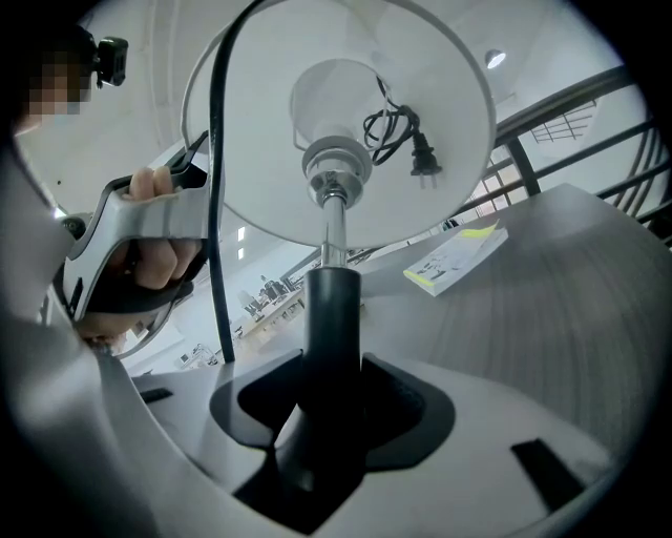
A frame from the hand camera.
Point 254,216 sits 145 mm from the camera.
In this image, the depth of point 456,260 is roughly 350 mm.
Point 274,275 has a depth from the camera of 4529 mm.
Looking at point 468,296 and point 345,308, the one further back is point 468,296.
